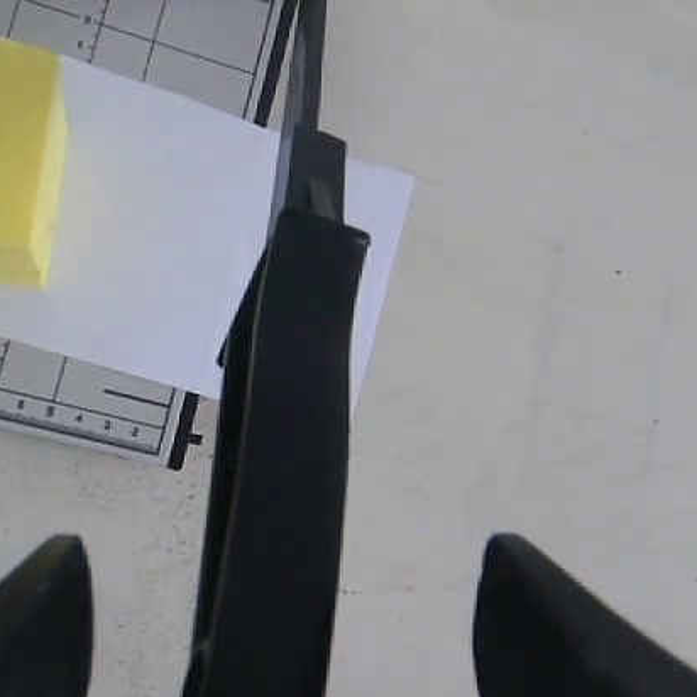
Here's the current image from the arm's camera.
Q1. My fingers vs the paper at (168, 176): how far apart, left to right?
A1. Left: 42mm.

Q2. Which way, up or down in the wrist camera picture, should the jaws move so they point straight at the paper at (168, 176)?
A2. Up.

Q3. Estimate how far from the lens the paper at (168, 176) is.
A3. 308mm.

